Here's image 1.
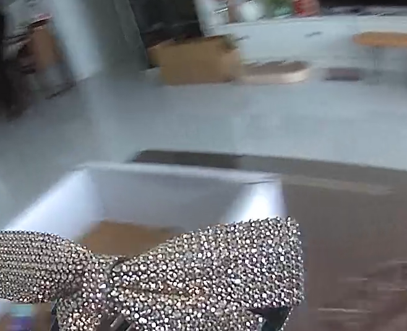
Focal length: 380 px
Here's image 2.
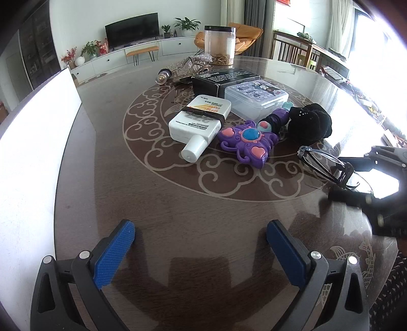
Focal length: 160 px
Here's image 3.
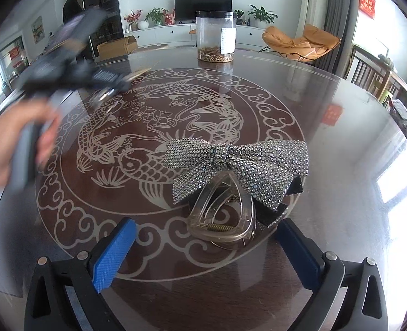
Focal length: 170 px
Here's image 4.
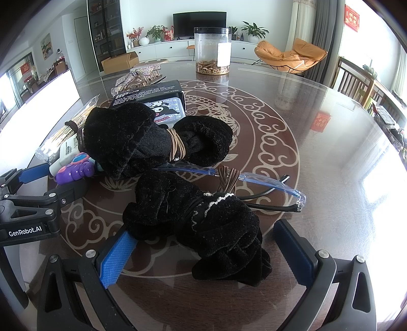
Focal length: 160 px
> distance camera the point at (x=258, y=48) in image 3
It's roughly 209 centimetres from the lens.
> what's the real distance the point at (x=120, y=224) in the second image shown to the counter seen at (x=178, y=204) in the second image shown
approx 5 centimetres
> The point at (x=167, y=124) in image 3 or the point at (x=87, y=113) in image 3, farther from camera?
The point at (x=87, y=113) in image 3 is the more distant one.
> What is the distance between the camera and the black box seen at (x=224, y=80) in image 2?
The camera is 19 centimetres from the black box seen at (x=224, y=80) in image 2.
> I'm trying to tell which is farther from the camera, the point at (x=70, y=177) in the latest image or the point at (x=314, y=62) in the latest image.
the point at (x=314, y=62) in the latest image
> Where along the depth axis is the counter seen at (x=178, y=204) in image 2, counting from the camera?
Approximately 13 centimetres.
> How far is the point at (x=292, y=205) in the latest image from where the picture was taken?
Somewhere near 12 centimetres.
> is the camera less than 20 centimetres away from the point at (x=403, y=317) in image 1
No.
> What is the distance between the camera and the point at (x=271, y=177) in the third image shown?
Estimated at 7 centimetres.
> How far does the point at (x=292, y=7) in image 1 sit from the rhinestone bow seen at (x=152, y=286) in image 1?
Roughly 328 centimetres in a straight line.
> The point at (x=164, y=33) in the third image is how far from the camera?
It's about 216 centimetres away.
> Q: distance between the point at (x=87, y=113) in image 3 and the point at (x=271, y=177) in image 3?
Around 27 centimetres.
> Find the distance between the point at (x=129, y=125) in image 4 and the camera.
It's roughly 8 centimetres from the lens.
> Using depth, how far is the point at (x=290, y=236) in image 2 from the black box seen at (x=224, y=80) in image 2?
21 centimetres or so.
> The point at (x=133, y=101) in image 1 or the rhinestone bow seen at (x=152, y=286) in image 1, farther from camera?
The point at (x=133, y=101) in image 1 is deeper.
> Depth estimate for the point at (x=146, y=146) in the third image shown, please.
Somewhere near 16 centimetres.
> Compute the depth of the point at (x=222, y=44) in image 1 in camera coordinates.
Looks like 300 centimetres.
